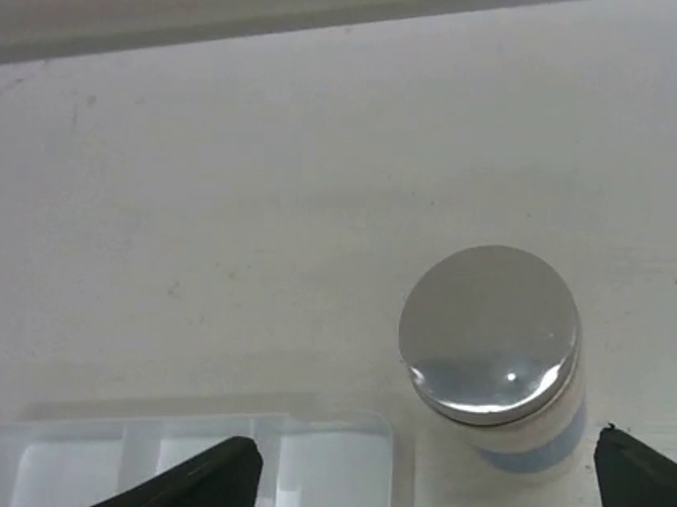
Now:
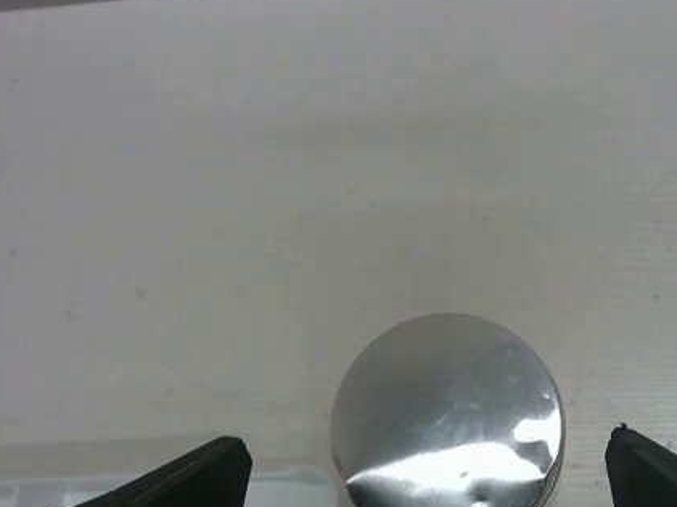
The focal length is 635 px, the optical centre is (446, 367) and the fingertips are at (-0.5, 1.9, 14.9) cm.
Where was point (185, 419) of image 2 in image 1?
[265, 378]
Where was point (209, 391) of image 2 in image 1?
[285, 356]
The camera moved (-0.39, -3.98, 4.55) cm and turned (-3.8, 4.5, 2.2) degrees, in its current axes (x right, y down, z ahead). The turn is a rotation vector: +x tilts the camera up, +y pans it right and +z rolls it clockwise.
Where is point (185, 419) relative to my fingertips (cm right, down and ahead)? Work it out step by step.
Same point in image 1: (265, 378)
Lens distortion: small
With the camera's turn undone = (265, 378) rotated by (3.8, -4.5, -2.2) degrees = (209, 344)
Disparity in y = 344 - 419 = -75 px
Pixels from centre = 344 - 367 = -23 px
Depth = (focal length · move down - pixels from centre · move ahead) / disparity = (635 · (-3.98) - (-23) · 4.55) / (-75) = (-2527.3 - (-104.65)) / (-75) = -2422.65 / (-75) = 32.3 cm
Right of the camera = (x - centre x) · depth / focal length = (185 - 446) · 32.3 / 635 = -13.3 cm
Down from the camera = (y - centre y) · depth / focal length = (419 - 367) · 32.3 / 635 = 2.6 cm
Offset = (right, down, depth) - fingertips = (-13.3, 2.6, 32.3) - (-0.5, 1.9, 14.9) = (-12.8, 0.7, 17.4) cm
Between the fingers? no
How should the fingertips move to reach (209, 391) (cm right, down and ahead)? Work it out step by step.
Same point in image 1: (285, 356)
Lens distortion: small
With the camera's turn undone = (285, 356) rotated by (3.8, -4.5, -2.2) degrees = (229, 320)
Disparity in y = 320 - 391 = -71 px
Pixels from centre = 320 - 367 = -47 px
Depth = (focal length · move down - pixels from centre · move ahead) / disparity = (635 · (-3.98) - (-47) · 4.55) / (-71) = (-2527.3 - (-213.85)) / (-71) = -2313.45 / (-71) = 32.6 cm
Right of the camera = (x - centre x) · depth / focal length = (209 - 446) · 32.6 / 635 = -12.2 cm
Down from the camera = (y - centre y) · depth / focal length = (391 - 367) · 32.6 / 635 = 1.2 cm
Offset = (right, down, depth) - fingertips = (-12.2, 1.2, 32.6) - (-0.5, 1.9, 14.9) = (-11.7, -0.7, 17.7) cm
Between the fingers? no
